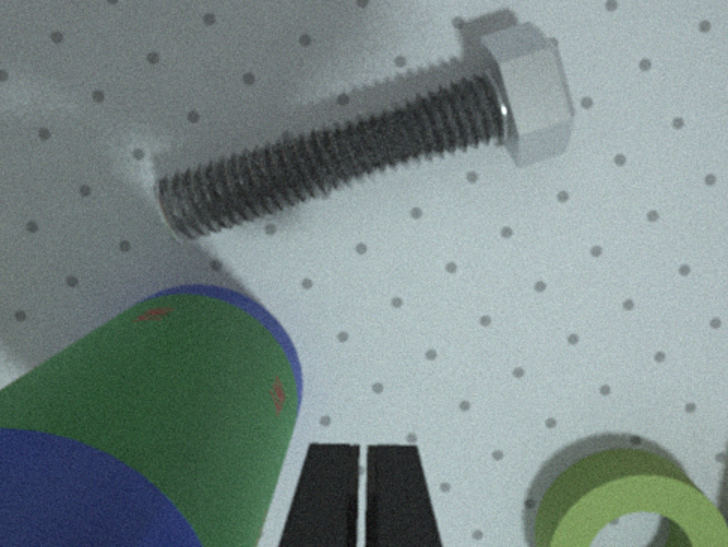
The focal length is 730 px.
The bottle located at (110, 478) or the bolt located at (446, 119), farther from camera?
The bolt, it's more distant.
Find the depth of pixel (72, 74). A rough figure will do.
It's about 211 millimeters away.
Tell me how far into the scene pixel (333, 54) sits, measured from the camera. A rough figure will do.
About 208 millimeters.
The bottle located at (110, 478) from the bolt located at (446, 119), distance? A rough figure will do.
~122 millimeters
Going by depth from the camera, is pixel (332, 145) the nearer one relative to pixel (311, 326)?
Yes
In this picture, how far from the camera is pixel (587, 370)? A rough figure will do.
Roughly 222 millimeters.
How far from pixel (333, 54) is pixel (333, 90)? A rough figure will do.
My estimate is 10 millimeters.
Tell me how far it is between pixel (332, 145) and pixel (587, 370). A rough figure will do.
About 105 millimeters apart.
